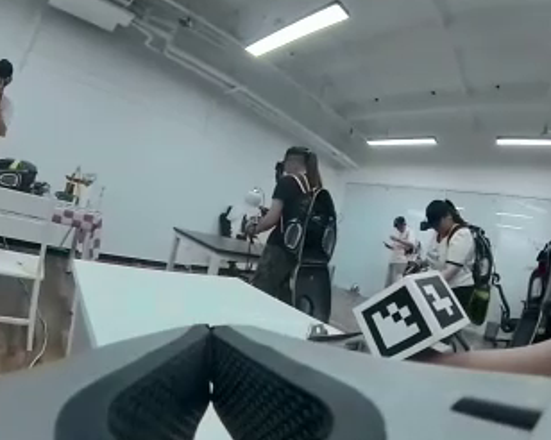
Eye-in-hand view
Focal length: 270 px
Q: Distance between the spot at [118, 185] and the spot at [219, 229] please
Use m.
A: 1.749 metres
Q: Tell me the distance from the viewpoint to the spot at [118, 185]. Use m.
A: 2.934 metres
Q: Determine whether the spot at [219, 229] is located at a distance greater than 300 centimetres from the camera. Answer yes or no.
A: yes
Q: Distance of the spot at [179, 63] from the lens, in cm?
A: 289.2 centimetres
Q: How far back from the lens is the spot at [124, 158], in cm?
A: 291.6 centimetres
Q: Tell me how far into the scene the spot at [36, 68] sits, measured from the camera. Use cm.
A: 192.7 centimetres
